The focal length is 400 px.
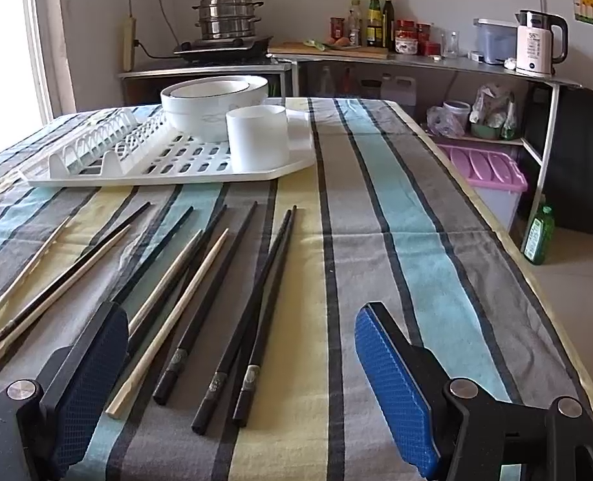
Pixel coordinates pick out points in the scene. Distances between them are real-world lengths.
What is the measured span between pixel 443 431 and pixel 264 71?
1.440 metres

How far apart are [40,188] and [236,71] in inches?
42.42

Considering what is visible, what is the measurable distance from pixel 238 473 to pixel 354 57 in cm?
136.6

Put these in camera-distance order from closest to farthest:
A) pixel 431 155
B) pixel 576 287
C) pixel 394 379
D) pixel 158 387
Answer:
pixel 394 379
pixel 158 387
pixel 431 155
pixel 576 287

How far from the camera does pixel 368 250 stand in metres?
0.320

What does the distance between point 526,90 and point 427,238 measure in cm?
163.1

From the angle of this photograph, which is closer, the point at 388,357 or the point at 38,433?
the point at 38,433

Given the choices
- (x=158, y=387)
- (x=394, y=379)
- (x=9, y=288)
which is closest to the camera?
(x=394, y=379)

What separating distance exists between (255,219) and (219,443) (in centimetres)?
22.3

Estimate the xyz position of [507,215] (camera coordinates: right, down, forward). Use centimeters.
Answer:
(82.4, -8.1, 139.2)

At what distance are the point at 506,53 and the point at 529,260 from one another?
83.6 centimetres

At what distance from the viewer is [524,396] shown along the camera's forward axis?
0.190 m

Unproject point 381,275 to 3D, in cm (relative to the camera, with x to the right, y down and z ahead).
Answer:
(6.4, 2.6, 29.4)

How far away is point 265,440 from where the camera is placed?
6.97 inches

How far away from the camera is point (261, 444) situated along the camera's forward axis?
17.4cm

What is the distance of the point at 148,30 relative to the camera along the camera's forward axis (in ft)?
5.080

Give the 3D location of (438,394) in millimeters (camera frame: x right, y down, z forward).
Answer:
(32, 34, 79)

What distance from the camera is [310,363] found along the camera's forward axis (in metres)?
0.223

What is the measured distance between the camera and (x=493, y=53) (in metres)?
1.345

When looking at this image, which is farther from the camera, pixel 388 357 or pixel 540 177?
pixel 540 177

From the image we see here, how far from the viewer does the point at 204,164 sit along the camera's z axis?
0.465 meters

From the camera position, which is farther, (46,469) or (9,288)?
(9,288)

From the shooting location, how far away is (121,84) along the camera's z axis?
4.796 feet
